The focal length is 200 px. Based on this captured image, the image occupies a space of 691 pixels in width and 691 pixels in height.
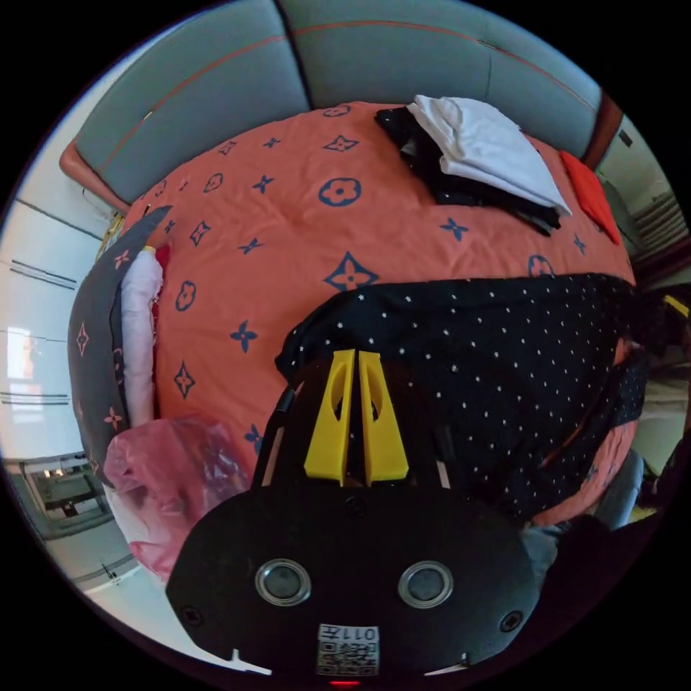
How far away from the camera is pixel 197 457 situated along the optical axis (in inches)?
7.56

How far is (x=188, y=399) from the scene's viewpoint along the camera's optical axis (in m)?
0.279

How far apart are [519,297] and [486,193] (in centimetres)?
16.5

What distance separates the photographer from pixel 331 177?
0.263 meters

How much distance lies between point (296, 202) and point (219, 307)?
21.1 centimetres

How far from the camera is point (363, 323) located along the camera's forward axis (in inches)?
8.89

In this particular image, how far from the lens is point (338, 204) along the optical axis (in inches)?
10.18

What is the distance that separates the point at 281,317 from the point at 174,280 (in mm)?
297

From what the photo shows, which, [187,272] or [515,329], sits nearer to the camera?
[515,329]

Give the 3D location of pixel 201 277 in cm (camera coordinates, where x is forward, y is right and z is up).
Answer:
(29.2, -26.7, 13.1)

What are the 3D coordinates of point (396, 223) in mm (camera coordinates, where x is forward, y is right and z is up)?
(246, 64, 177)

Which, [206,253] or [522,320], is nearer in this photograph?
[522,320]

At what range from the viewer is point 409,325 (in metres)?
0.220

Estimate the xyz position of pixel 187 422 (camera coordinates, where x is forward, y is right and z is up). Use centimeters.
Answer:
(22.0, -23.1, -10.2)

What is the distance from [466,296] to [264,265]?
0.278 meters

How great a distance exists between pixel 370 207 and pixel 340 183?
0.076 metres

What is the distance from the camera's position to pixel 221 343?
270mm

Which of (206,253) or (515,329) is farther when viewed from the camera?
(206,253)

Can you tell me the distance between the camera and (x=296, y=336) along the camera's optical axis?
231 millimetres

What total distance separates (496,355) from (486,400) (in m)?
0.055

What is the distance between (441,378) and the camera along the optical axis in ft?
0.686
